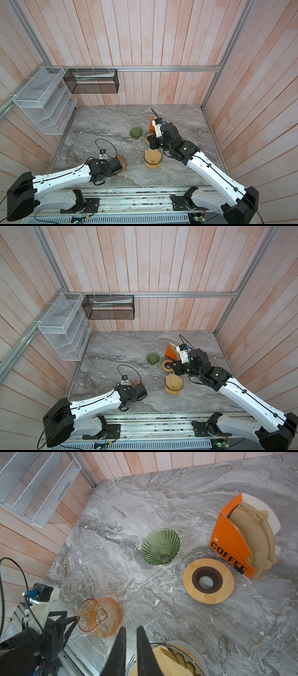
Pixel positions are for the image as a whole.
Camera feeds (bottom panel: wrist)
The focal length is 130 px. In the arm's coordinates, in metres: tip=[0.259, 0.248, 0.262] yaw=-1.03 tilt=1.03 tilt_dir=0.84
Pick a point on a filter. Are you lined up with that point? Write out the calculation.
Filter: pixel (169, 661)
Spot straight below the gripper: (129, 633)
Offset right in the picture ≈ 0.009 m
Offset up in the picture ≈ -0.028 m
Picture right, in the arm's axes = (cos(yaw), sin(yaw)) = (cos(-1.03), sin(-1.03)) = (0.515, -0.857)
Picture up, in the arm's axes = (-sin(yaw), cos(yaw)) = (0.857, 0.515)
Move = offset right · picture right + offset up · picture up = 0.009 · (0.515, -0.857) + (-0.028) · (0.857, 0.515) = (-0.019, -0.022) m
Target = tip + move = (0.259, 0.248) + (-0.019, -0.022) = (0.240, 0.226) m
Length of the move = √((-0.019)² + (-0.022)²) = 0.029 m
Lined up (within 0.02 m)? 0.029 ≥ 0.02, so no
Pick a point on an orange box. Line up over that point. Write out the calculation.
Orange box: pixel (231, 548)
Spot straight below the gripper: (129, 633)
Offset right in the picture ≈ 0.143 m
Offset up in the picture ≈ 0.143 m
Picture right, in the arm's axes = (cos(yaw), sin(yaw)) = (cos(-1.03), sin(-1.03)) = (0.515, -0.857)
Picture up, in the arm's axes = (-sin(yaw), cos(yaw)) = (0.857, 0.515)
Move = offset right · picture right + offset up · picture up = 0.143 · (0.515, -0.857) + 0.143 · (0.857, 0.515) = (0.196, -0.049) m
Target = tip + move = (0.259, 0.248) + (0.196, -0.049) = (0.455, 0.199) m
Length of the move = √(0.196² + (-0.049)²) = 0.202 m
Lined up before moving (within 0.02 m)? 0.202 ≥ 0.02, so no
